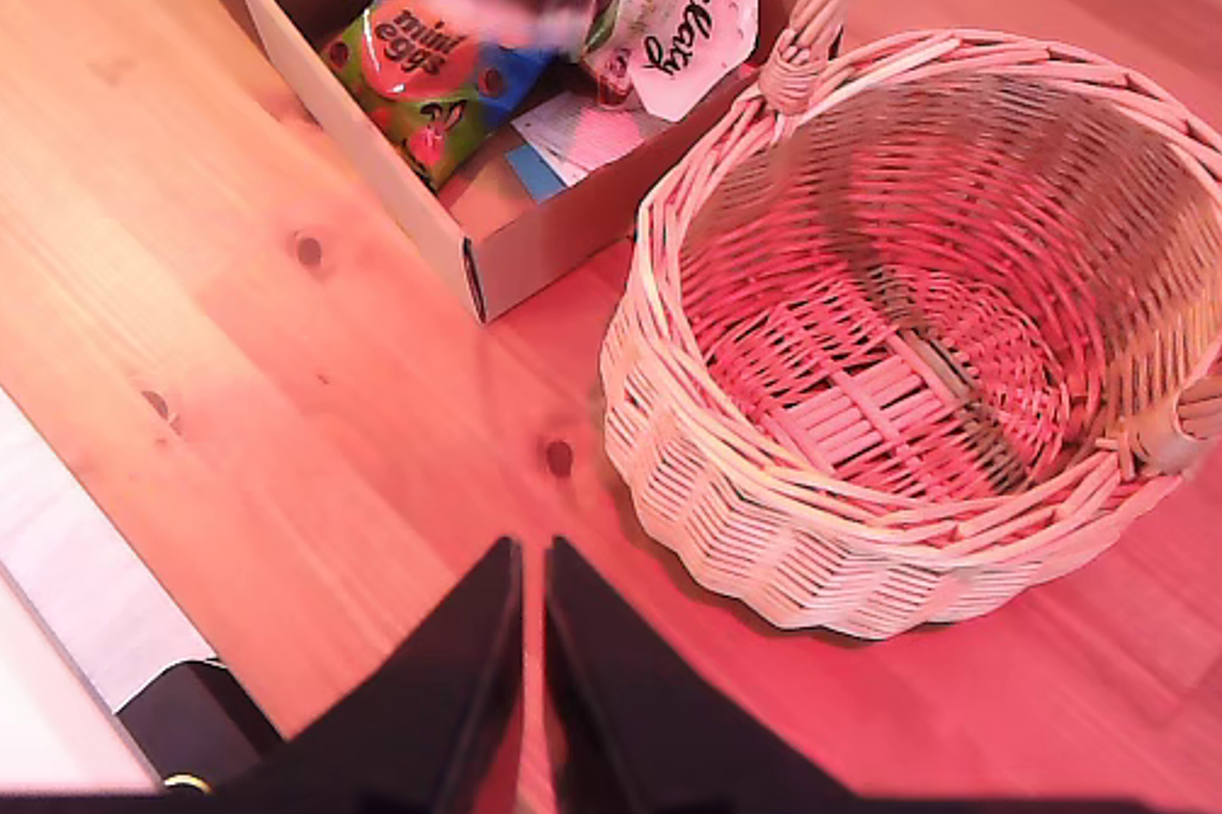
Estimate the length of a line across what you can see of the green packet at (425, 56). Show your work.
Physical size ≈ 8.7 cm
Edge pixels: (375, 2), (495, 132)
Size in pixels = √((495 − 375)² + (132 − 2)²) = 177 px
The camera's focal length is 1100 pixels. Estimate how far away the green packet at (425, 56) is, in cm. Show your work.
Depth = focal length × physical size / size in pixels = 1100 × 8.7 / 177 = 54.1 cm
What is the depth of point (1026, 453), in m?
0.431
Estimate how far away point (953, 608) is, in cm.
36.0
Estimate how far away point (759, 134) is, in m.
0.373
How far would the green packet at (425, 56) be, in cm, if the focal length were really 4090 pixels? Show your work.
Depth = focal length × physical size / size in pixels = 4090 × 8.7 / 177 = 201.0 cm
